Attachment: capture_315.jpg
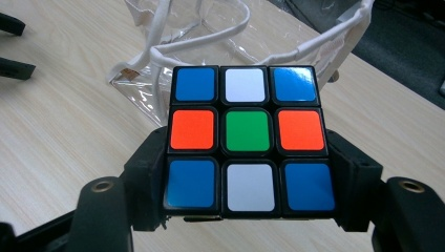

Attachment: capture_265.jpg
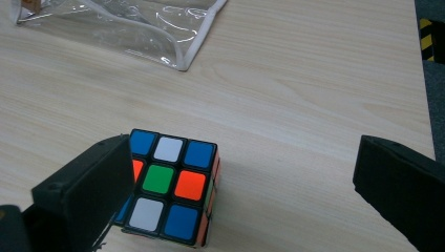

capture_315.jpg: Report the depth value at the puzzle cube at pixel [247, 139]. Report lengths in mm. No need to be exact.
Around 84 millimetres

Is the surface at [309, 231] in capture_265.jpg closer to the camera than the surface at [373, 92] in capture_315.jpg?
Yes

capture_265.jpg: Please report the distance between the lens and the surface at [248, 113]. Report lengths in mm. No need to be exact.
Around 215 millimetres

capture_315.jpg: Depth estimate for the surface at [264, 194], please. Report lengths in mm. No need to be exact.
Around 75 millimetres

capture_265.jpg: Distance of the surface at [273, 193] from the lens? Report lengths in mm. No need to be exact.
Around 177 millimetres

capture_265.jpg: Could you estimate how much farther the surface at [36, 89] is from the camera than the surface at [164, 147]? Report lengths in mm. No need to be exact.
Around 102 millimetres

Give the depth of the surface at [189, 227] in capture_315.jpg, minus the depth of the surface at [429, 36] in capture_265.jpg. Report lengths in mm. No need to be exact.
-925 millimetres

